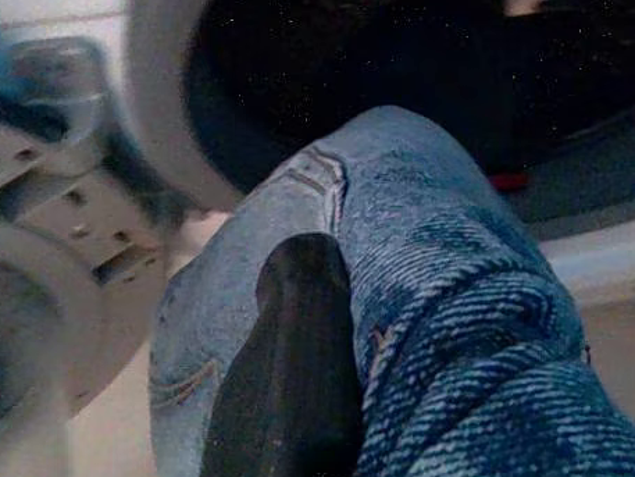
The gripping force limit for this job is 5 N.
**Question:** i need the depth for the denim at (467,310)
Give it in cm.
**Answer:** 6.1

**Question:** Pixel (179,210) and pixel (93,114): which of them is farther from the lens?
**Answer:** pixel (179,210)

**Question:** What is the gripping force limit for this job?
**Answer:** The gripping force limit is 5 N.

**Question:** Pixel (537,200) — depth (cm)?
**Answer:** 41.4

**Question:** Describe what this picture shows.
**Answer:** A dark gripper finger is up against a bunched piece of blue denim, in front of a white machine with a large, dark round opening, with more white machine parts at the left.

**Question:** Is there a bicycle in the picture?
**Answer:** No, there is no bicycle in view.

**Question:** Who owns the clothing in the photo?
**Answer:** The photo can't show who owns it, so I can't tell.

